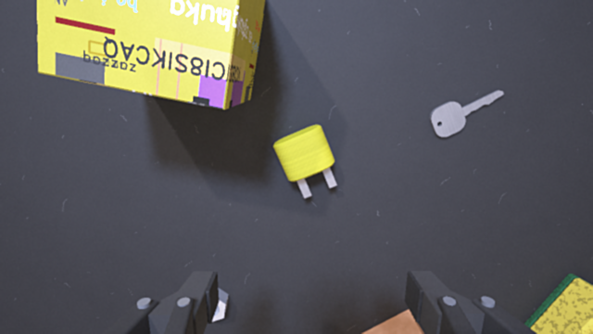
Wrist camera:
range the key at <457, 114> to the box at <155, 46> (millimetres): 219
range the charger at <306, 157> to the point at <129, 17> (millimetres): 137
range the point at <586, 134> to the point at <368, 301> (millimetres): 236
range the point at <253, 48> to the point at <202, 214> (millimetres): 145
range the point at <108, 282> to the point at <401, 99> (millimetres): 305
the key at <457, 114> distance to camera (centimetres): 24
